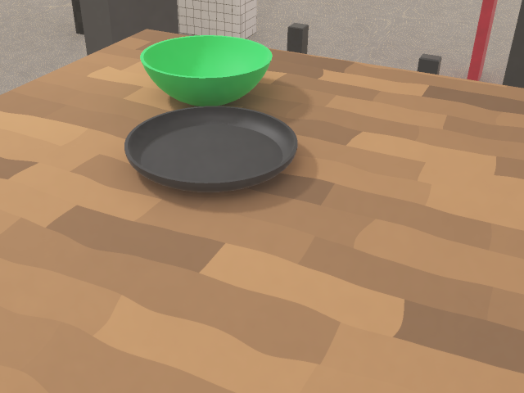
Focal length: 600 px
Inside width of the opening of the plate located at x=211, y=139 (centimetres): 12.6 centimetres
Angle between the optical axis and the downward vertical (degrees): 58 degrees
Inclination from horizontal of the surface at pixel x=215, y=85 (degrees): 67 degrees
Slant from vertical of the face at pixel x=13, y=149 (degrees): 90 degrees
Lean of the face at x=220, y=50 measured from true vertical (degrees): 27 degrees
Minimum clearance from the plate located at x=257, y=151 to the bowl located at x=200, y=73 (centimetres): 1.4 centimetres
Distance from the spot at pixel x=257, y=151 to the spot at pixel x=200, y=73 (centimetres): 17.1 centimetres
